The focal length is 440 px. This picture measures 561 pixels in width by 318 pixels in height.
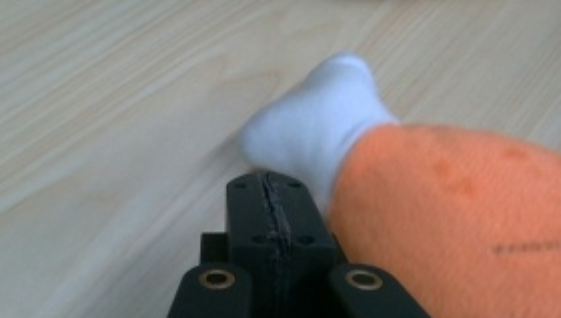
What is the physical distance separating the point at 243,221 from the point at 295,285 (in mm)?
16

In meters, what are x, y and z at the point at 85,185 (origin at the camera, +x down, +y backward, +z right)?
(0.009, -0.141, -0.067)

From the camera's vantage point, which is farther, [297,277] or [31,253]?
[31,253]

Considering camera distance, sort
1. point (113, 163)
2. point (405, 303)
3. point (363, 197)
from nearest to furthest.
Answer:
point (405, 303)
point (363, 197)
point (113, 163)

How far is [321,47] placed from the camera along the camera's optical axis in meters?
0.19

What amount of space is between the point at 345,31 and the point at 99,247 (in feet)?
0.45

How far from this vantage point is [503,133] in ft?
0.60

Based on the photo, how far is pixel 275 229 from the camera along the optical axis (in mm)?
85

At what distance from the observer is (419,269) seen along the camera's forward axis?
0.340 feet

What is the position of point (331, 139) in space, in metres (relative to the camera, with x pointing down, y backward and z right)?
(-0.006, -0.127, 0.014)

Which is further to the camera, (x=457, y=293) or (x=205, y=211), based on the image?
(x=205, y=211)

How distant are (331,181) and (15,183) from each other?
10.4 centimetres

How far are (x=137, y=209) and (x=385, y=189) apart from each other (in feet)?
0.26

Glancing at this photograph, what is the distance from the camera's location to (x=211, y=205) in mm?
146

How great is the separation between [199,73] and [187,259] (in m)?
0.08

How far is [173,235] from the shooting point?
0.14m

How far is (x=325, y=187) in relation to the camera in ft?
0.41

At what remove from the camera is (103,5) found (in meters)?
0.18

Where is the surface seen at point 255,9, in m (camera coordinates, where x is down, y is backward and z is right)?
(-0.067, -0.198, -0.012)

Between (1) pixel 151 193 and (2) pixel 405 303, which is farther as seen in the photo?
(1) pixel 151 193

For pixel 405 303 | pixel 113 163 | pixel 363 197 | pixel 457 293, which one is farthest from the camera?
pixel 113 163

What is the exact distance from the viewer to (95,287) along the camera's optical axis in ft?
0.41

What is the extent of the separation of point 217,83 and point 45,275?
0.09 meters
